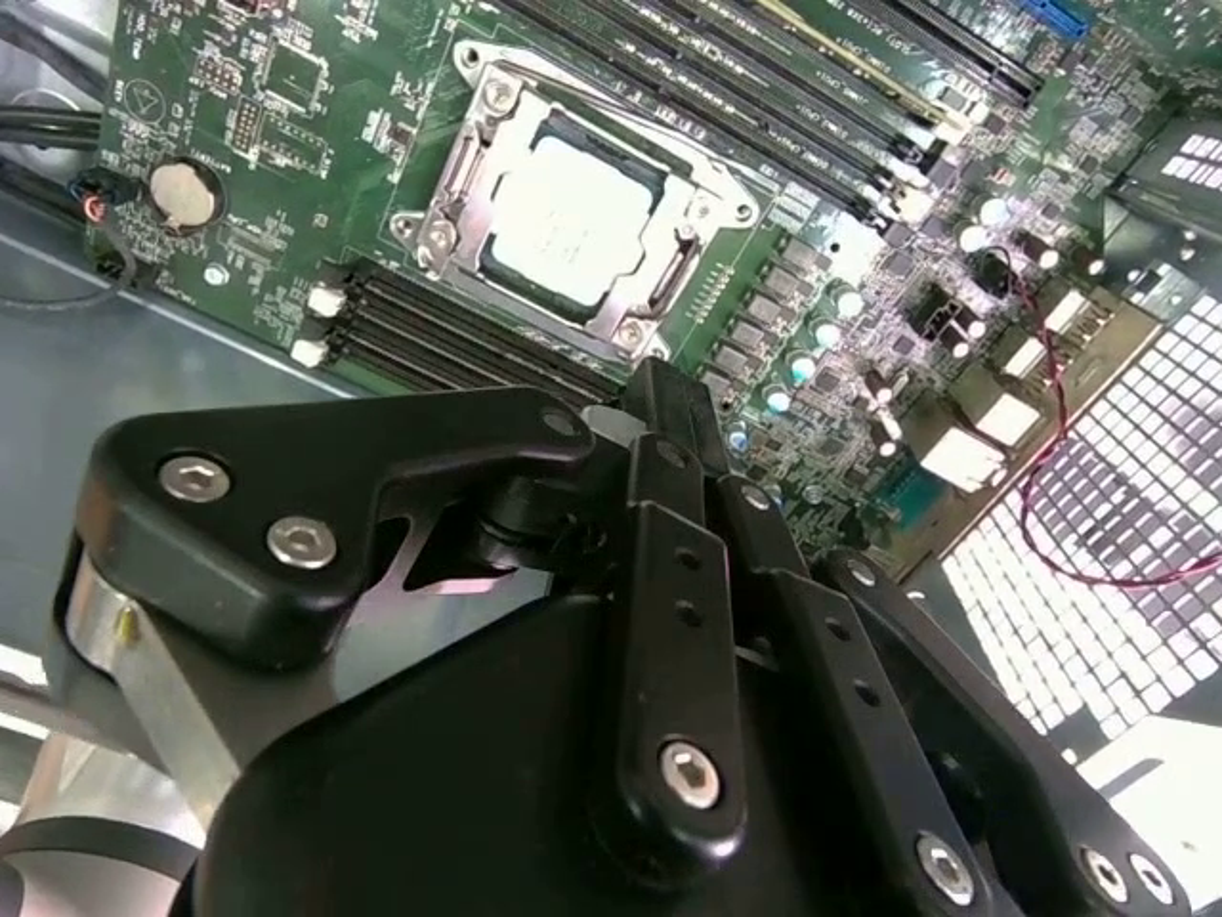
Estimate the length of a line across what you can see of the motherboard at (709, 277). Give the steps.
Actual size ≈ 31.5 cm
Opposite edges: (153, 277), (1102, 277)
Apparent size = 1102 − 153 = 949 px
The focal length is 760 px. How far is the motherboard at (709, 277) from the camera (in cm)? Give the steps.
Distance from the camera = focal length × actual size / apparent size = 760 × 31.5 / 949 = 25.2 cm
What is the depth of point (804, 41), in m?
0.212
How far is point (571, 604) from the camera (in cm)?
8.6
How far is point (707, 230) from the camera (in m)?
0.237
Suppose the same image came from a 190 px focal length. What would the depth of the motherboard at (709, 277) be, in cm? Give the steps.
Distance from the camera = focal length × actual size / apparent size = 190 × 31.5 / 949 = 6.3 cm
